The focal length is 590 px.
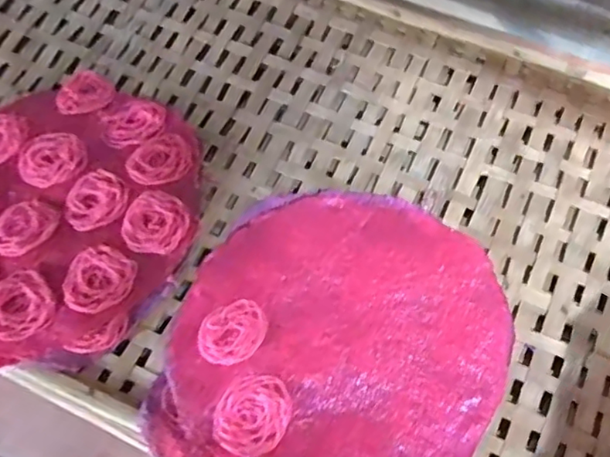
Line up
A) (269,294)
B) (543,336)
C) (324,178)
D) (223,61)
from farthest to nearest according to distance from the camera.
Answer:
1. (223,61)
2. (324,178)
3. (269,294)
4. (543,336)

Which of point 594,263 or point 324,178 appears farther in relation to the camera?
point 324,178

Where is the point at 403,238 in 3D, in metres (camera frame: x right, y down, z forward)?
(0.114, 0.012, 0.654)

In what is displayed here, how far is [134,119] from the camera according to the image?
2.592 feet

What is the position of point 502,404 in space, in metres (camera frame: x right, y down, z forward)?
(0.208, 0.185, 0.586)

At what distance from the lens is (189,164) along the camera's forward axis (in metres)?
0.758

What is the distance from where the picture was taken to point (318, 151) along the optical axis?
747mm

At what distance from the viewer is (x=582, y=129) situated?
684mm

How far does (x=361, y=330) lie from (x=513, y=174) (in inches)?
10.47

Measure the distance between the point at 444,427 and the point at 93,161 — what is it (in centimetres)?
51.6

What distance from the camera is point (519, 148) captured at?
2.268 ft

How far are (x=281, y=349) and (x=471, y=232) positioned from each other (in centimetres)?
25.5

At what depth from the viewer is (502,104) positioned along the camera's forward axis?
716 millimetres

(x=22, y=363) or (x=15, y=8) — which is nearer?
(x=22, y=363)

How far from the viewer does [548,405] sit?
0.575m

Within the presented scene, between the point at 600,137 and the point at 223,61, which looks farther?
the point at 223,61

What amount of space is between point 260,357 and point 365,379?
0.113 m

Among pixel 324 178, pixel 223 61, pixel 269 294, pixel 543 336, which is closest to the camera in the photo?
pixel 543 336

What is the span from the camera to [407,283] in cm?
63.7

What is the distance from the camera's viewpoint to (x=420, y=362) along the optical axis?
0.609 meters

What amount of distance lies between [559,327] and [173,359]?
16.38 inches

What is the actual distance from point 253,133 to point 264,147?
2.7cm

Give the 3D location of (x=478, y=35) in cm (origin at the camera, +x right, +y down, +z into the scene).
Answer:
(23.6, -26.1, 75.9)
